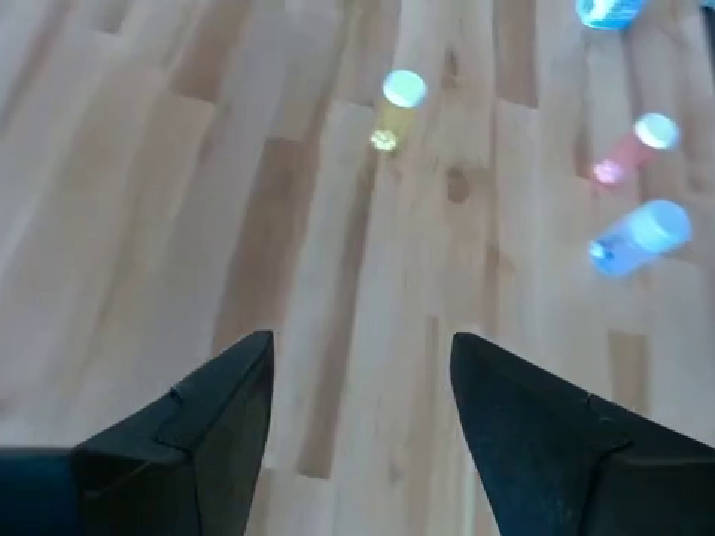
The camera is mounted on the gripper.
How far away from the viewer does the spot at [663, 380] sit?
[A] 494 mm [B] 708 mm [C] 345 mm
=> C
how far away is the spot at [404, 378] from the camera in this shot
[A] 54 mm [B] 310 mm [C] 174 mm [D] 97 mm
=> B
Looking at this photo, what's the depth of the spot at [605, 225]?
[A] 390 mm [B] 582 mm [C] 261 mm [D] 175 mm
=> A
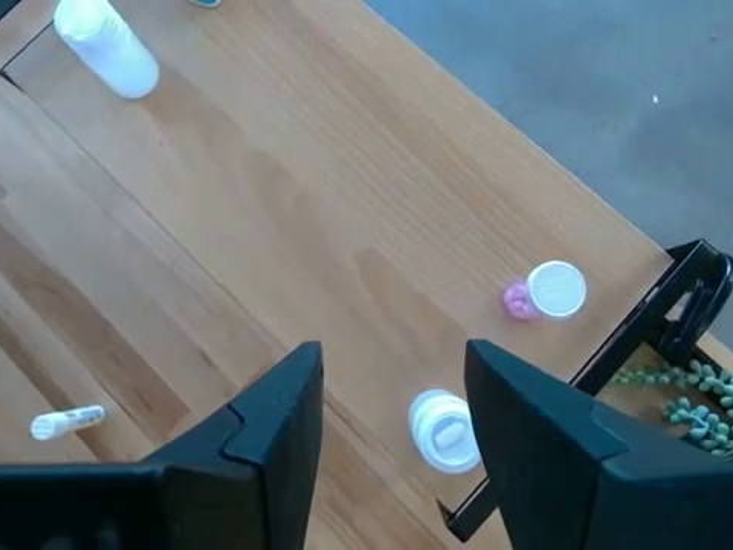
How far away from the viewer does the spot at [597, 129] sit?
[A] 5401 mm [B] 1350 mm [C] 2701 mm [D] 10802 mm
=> B
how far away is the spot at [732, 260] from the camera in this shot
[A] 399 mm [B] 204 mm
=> A
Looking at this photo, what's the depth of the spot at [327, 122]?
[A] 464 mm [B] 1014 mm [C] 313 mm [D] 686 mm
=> C
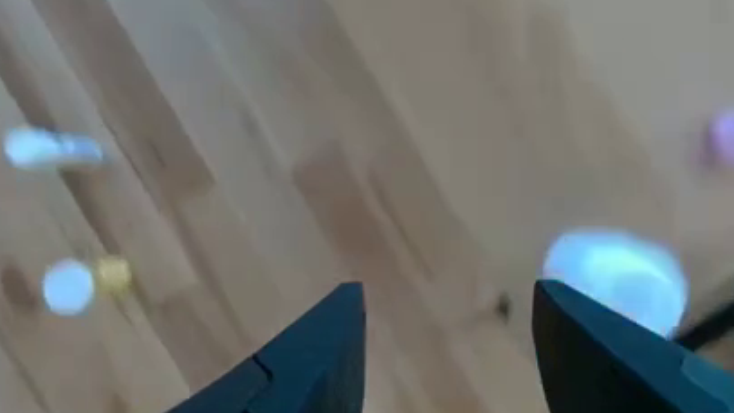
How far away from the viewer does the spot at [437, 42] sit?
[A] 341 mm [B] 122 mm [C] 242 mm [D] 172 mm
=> C
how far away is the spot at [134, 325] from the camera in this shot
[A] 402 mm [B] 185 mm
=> A
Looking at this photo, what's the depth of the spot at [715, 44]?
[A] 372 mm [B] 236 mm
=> B
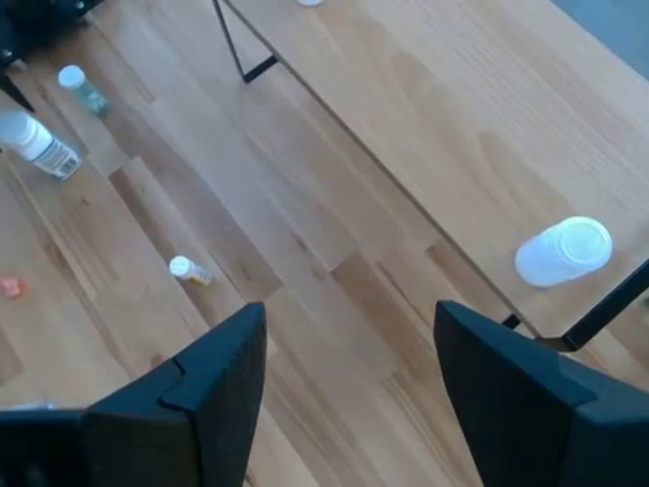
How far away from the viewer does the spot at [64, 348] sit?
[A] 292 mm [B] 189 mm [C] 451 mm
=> C
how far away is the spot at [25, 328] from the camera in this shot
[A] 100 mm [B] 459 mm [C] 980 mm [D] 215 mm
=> B
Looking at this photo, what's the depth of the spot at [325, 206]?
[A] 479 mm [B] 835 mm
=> A
